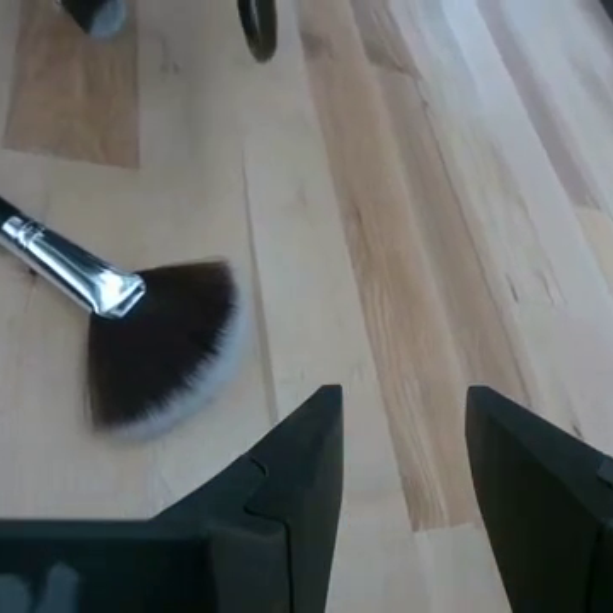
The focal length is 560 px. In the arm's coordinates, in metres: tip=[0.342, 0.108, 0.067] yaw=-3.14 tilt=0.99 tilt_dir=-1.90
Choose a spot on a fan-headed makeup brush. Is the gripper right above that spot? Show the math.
Fan-headed makeup brush: at (167, 312)
Spot straight below the gripper: (264, 493)
Gap right in the image: about -0.040 m
Gap up in the image: about 0.055 m
Image right, in the arm's axes = (cos(yaw), sin(yaw)) = (cos(-3.14), sin(-3.14)) = (-1.000, -0.002)
Image up, in the arm's axes = (-sin(yaw), cos(yaw)) = (0.002, -1.000)
Move = gap right * image right + gap up * image up = -0.040 * (-1.000, -0.002) + 0.055 * (0.002, -1.000) = (0.040, -0.055) m
New position = tip + move = (0.342, 0.108) + (0.040, -0.055) = (0.382, 0.053) m
Distance to move = sqrt(0.040^2 + (-0.055)^2) = 0.068 m
Lined up (within 0.02 m)? 0.068 >= 0.02, so no
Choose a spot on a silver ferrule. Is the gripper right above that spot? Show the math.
Silver ferrule: at (106, 290)
Spot straight below the gripper: (264, 493)
Gap right in the image: about -0.060 m
Gap up in the image: about 0.054 m
Image right, in the arm's axes = (cos(yaw), sin(yaw)) = (cos(-3.14), sin(-3.14)) = (-1.000, -0.002)
Image up, in the arm's axes = (-sin(yaw), cos(yaw)) = (0.002, -1.000)
Move = gap right * image right + gap up * image up = -0.060 * (-1.000, -0.002) + 0.054 * (0.002, -1.000) = (0.060, -0.054) m
New position = tip + move = (0.342, 0.108) + (0.060, -0.054) = (0.402, 0.054) m
Distance to move = sqrt(0.060^2 + (-0.054)^2) = 0.081 m
Lined up (within 0.02 m)? 0.081 >= 0.02, so no
